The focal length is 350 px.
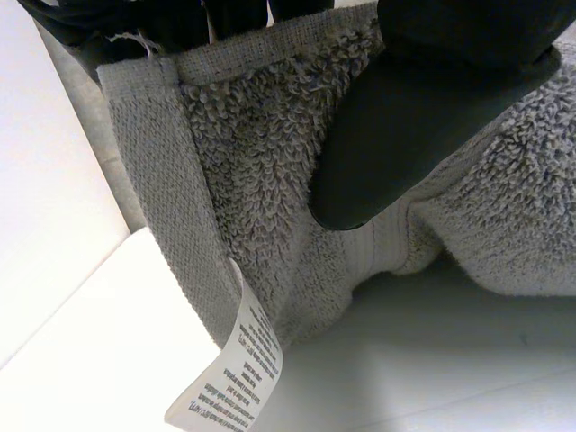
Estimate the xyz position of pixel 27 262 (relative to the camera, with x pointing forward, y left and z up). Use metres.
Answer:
(0.402, 0.301, -0.050)

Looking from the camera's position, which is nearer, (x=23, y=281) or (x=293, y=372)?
(x=293, y=372)

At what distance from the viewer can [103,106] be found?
0.618 m

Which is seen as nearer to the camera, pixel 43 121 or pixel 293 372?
pixel 293 372

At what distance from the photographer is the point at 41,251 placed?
1.410 ft

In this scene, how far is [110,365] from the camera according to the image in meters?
0.282

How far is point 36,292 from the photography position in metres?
0.401

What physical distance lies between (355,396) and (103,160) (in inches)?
24.65

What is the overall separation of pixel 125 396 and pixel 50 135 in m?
0.438

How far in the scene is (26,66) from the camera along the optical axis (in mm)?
507

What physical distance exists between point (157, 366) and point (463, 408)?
0.207m

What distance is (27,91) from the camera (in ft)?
1.618

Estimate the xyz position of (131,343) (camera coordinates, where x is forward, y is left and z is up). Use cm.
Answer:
(30.5, 13.6, -10.8)

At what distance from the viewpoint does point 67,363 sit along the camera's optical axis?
0.304 metres

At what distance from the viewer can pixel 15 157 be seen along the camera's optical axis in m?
0.433

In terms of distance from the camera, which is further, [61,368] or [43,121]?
[43,121]

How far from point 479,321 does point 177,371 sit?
8.02 inches
